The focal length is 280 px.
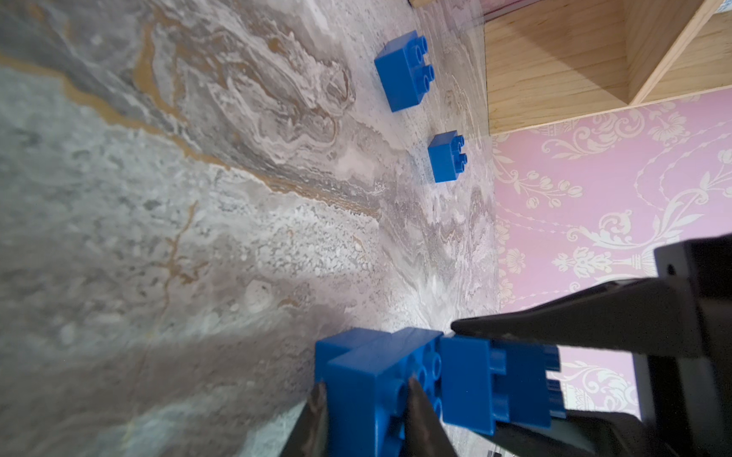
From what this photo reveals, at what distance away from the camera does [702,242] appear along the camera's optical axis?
0.349 ft

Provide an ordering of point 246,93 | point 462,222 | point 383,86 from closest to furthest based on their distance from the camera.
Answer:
1. point 246,93
2. point 383,86
3. point 462,222

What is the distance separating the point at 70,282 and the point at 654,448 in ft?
0.625

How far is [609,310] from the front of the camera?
94 millimetres

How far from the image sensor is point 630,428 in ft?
0.395

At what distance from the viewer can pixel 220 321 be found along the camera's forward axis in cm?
8.4

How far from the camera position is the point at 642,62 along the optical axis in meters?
0.374

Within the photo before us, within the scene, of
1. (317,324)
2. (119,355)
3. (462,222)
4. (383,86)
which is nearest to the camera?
(119,355)

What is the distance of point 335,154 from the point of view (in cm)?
13.4

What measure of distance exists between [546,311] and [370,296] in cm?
8.1

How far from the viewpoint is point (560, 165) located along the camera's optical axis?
57.9 cm

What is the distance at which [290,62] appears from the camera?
0.113 meters

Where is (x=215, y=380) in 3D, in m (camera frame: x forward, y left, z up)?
(0.081, 0.043, -0.041)

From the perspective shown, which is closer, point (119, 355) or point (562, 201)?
point (119, 355)

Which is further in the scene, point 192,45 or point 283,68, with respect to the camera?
point 283,68

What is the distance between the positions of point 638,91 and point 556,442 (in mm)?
489

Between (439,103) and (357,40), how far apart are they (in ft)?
0.482

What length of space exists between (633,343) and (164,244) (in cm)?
13.9

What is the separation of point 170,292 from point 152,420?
2.8 cm

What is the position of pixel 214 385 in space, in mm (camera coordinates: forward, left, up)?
(81, 43, -42)

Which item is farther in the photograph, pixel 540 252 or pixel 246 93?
pixel 540 252

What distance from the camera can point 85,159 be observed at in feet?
0.199

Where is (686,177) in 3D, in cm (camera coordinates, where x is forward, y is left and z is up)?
(48.5, -54.8, 8.1)
